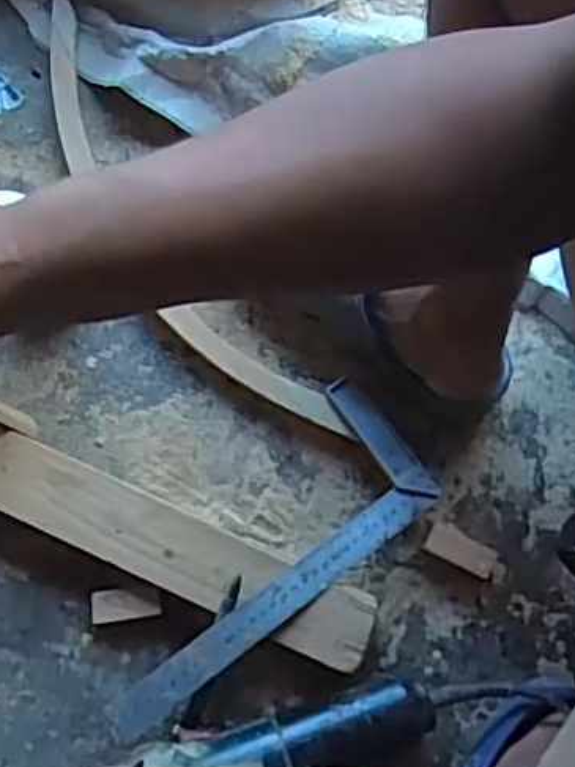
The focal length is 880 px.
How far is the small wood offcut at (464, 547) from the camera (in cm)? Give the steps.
Endpoints: (427, 533), (498, 568)
Real size: about 6.3 cm
Size in the image = sqrt((498 - 427)^2 + (568 - 533)^2) = 79 px
Distance from the camera = focal length * real size / size in the image = 880 * 6.3 / 79 = 70.2 cm
